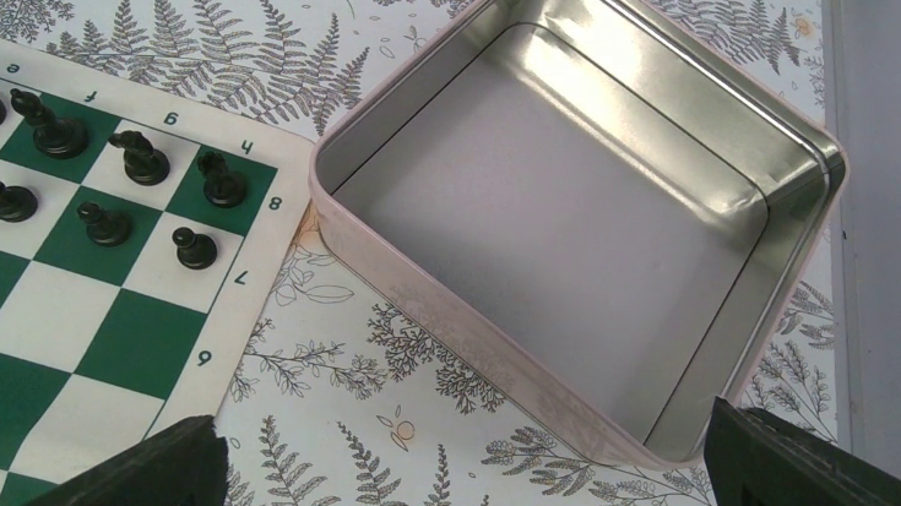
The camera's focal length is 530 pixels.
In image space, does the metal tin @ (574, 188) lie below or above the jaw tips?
above
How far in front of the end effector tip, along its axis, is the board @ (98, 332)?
10.1 cm
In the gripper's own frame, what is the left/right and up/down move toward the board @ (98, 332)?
left: 15.3 cm and down: 4.6 cm
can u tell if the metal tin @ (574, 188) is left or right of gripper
right
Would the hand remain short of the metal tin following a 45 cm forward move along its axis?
no
